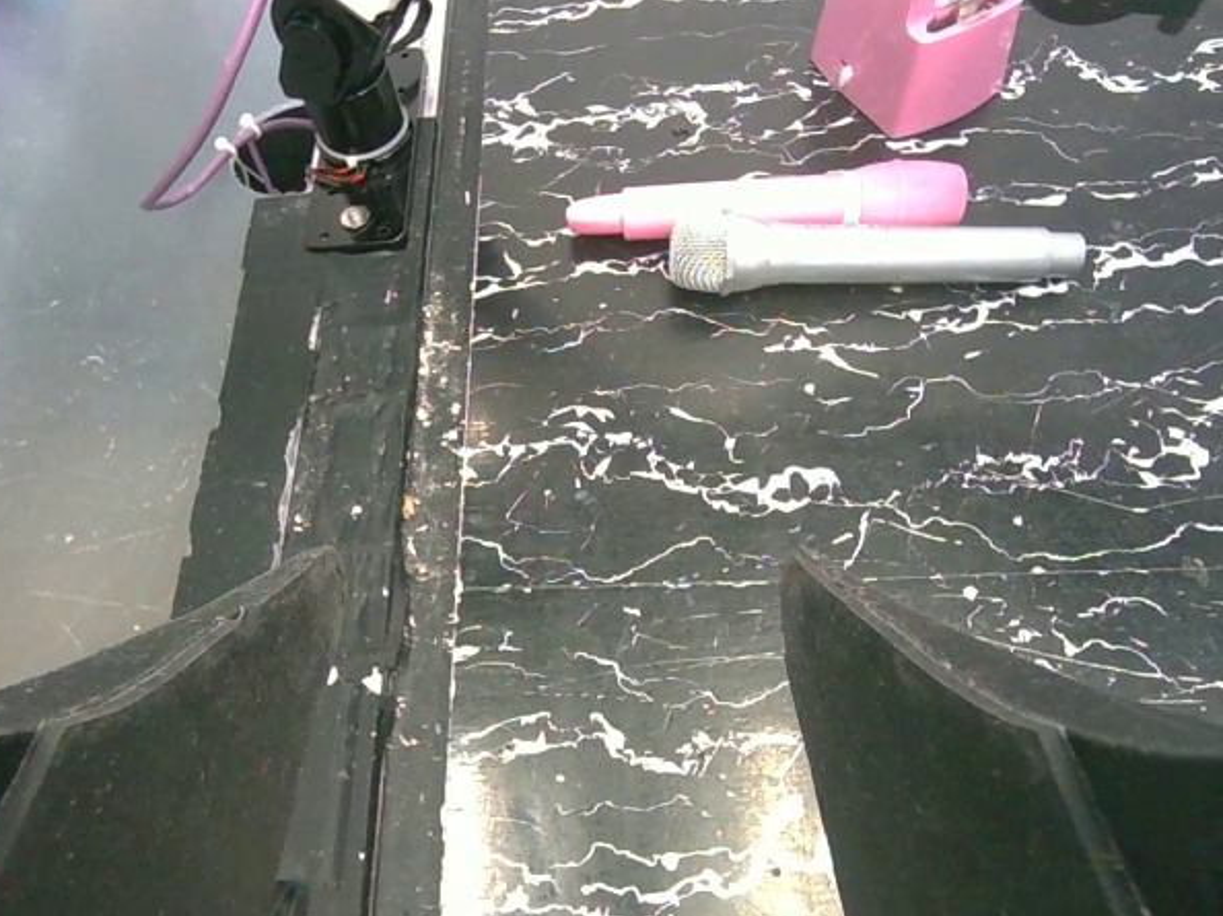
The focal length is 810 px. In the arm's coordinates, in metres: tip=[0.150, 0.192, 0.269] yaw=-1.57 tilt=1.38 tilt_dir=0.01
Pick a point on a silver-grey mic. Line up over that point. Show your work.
Silver-grey mic: at (721, 254)
Going straight down, the gripper lands at: (604, 777)
Gap right in the image ≈ 0.074 m
Gap up in the image ≈ 0.269 m
Image right, in the arm's axes = (cos(yaw), sin(yaw)) = (cos(-1.57), sin(-1.57)) = (0.001, -1.000)
Image up, in the arm's axes = (-sin(yaw), cos(yaw)) = (1.000, 0.001)
Move = gap right * image right + gap up * image up = 0.074 * (0.001, -1.000) + 0.269 * (1.000, 0.001) = (0.269, -0.074) m
Target = tip + move = (0.150, 0.192) + (0.269, -0.074) = (0.419, 0.118) m
Distance to move = sqrt(0.269^2 + (-0.074)^2) = 0.279 m
Lined up before moving (within 0.02 m)? 0.279 >= 0.02, so no
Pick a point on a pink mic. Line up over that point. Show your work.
Pink mic: at (900, 192)
Going straight down, the gripper lands at: (604, 777)
Gap right in the image ≈ 0.182 m
Gap up in the image ≈ 0.312 m
Image right, in the arm's axes = (cos(yaw), sin(yaw)) = (cos(-1.57), sin(-1.57)) = (0.001, -1.000)
Image up, in the arm's axes = (-sin(yaw), cos(yaw)) = (1.000, 0.001)
Move = gap right * image right + gap up * image up = 0.182 * (0.001, -1.000) + 0.312 * (1.000, 0.001) = (0.312, -0.182) m
Target = tip + move = (0.150, 0.192) + (0.312, -0.182) = (0.462, 0.010) m
Distance to move = sqrt(0.312^2 + (-0.182)^2) = 0.361 m
Lined up before moving (within 0.02 m)? 0.361 >= 0.02, so no
